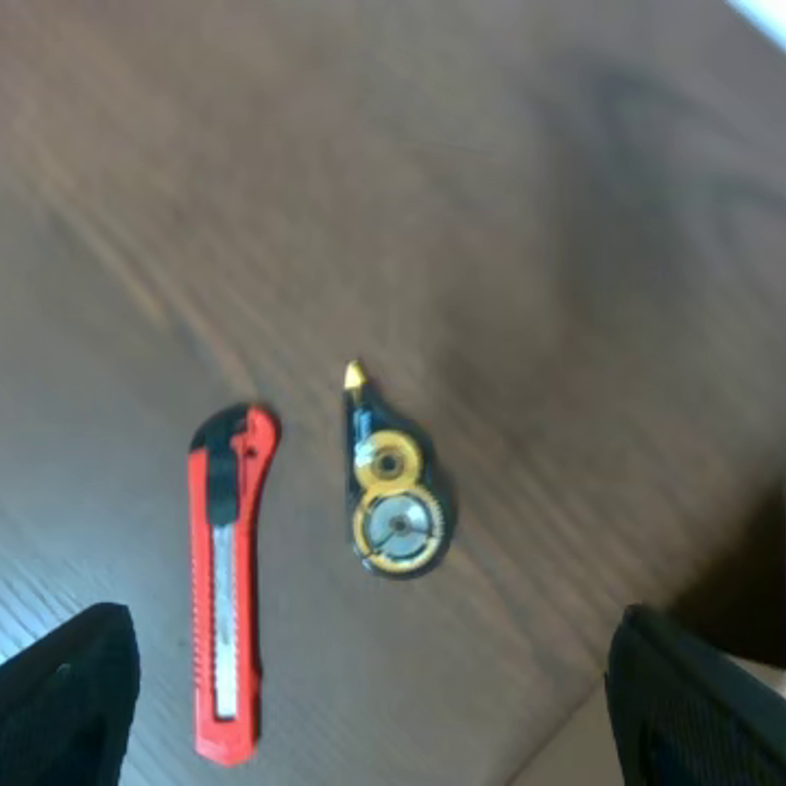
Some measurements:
How far ahead of the fingertips is the red utility knife at (239, 435), measured along the gripper's pointing direction, in centimeters?
19.9 cm

What's the horizontal offset of the red utility knife at (239, 435) from the tool tip in this view, in centimeters?
Left by 5.7 cm

